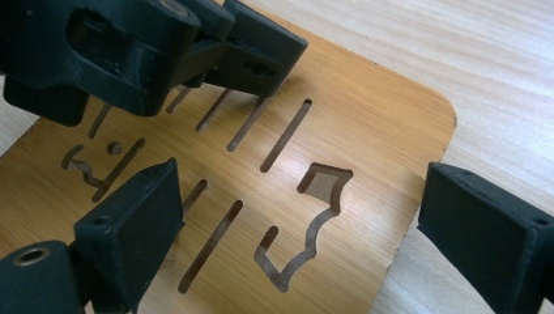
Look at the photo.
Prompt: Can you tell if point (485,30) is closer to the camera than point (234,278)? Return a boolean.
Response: false

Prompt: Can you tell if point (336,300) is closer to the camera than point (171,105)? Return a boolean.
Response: true

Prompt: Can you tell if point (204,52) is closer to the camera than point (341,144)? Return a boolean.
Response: true

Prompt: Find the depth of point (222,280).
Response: 84 mm

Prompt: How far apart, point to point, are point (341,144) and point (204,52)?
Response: 54 mm

